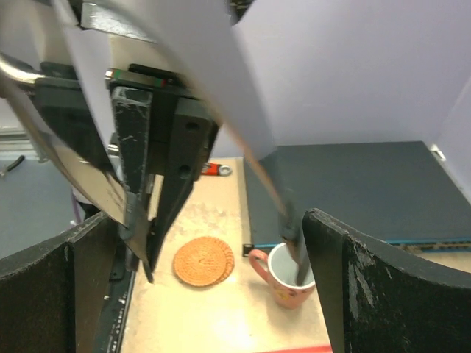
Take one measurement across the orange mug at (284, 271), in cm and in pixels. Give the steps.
Physical span ~ 8.8 cm
Endpoints: (271, 251), (303, 301)
Span in the image = sqrt((303 - 271)**2 + (301 - 251)**2) = 59 px
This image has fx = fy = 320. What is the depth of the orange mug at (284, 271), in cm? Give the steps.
Distance = focal length * physical span / span in the image = 320 * 8.8 / 59 = 47.7 cm
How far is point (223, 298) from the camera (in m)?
0.560
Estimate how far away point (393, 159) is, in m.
0.733
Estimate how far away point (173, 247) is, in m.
0.641
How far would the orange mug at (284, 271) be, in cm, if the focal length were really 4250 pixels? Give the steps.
Distance = focal length * physical span / span in the image = 4250 * 8.8 / 59 = 633.9 cm
